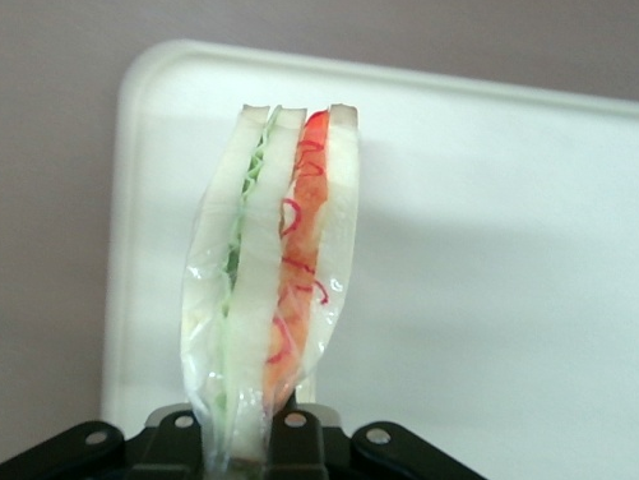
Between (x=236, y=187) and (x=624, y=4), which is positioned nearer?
(x=236, y=187)

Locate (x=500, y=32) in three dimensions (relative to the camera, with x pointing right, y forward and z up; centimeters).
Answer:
(9.2, 25.3, 10.6)

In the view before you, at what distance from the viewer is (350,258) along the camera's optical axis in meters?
0.14

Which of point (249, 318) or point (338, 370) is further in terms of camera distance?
point (338, 370)

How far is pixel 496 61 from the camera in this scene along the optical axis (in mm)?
257

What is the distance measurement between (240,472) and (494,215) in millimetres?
209

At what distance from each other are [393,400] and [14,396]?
223 mm

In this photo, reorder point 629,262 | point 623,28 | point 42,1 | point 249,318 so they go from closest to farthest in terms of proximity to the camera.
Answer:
point 249,318 < point 42,1 < point 623,28 < point 629,262

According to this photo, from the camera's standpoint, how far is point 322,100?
9.99 inches

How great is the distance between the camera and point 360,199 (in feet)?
0.88

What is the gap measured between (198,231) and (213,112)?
13.6 centimetres

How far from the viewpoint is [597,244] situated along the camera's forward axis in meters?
0.28

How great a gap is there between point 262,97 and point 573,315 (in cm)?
21.4

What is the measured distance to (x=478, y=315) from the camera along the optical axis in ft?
0.94

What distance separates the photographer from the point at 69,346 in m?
0.28

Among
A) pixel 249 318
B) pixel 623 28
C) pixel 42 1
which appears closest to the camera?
pixel 249 318

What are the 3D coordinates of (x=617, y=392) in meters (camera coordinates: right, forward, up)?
(0.176, 0.305, -0.090)

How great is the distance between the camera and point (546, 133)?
267 mm

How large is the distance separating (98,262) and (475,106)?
0.721ft

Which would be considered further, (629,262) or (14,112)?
(629,262)

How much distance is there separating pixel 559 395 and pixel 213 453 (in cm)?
25.5

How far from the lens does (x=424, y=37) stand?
0.25 metres

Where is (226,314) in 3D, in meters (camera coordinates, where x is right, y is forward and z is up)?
(-0.023, 0.122, -0.018)
